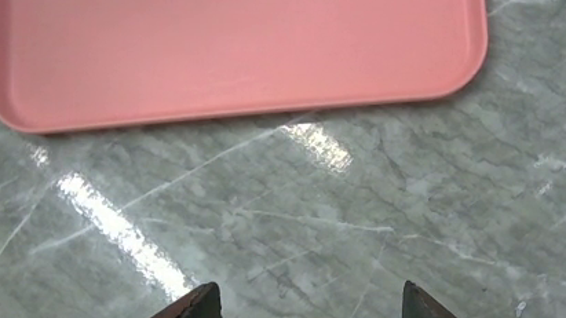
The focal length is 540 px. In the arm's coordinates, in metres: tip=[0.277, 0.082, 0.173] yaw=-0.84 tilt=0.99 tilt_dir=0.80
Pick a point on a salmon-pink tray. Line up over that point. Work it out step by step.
Salmon-pink tray: pixel (138, 13)
Where the gripper would land: (353, 295)
Offset right in the image ≈ -0.134 m
Offset up in the image ≈ 0.177 m
Image right, in the arm's axes = (cos(yaw), sin(yaw)) = (cos(-0.84), sin(-0.84)) = (0.667, -0.745)
Image up, in the arm's axes = (-sin(yaw), cos(yaw)) = (0.745, 0.667)
Move = offset right × image right + offset up × image up = -0.134 × (0.667, -0.745) + 0.177 × (0.745, 0.667) = (0.042, 0.218) m
Target = tip + move = (0.277, 0.082) + (0.042, 0.218) = (0.319, 0.300) m
Length of the move = √(0.042² + 0.218²) = 0.222 m
Lined up to begin with (within 0.02 m)? 0.222 ≥ 0.02, so no
